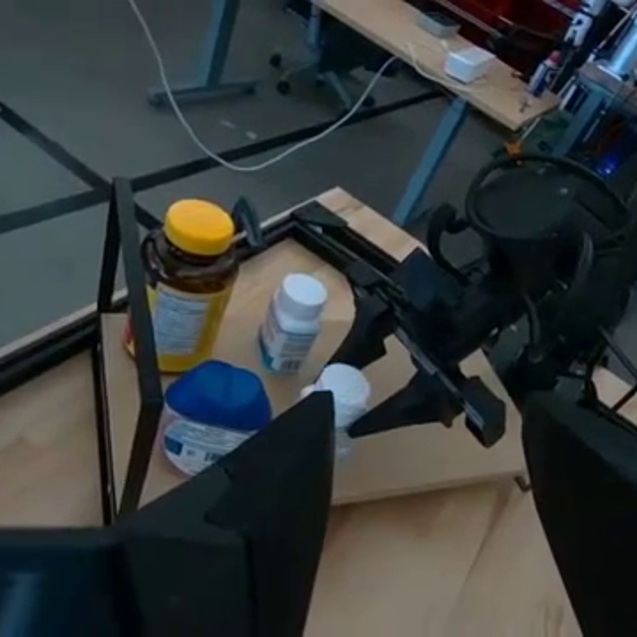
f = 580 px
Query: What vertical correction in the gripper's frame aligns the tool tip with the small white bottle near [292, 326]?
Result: Down by 0.109 m
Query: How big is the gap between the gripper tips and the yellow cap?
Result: Roughly 0.347 m
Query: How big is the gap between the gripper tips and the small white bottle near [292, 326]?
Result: Roughly 0.377 m
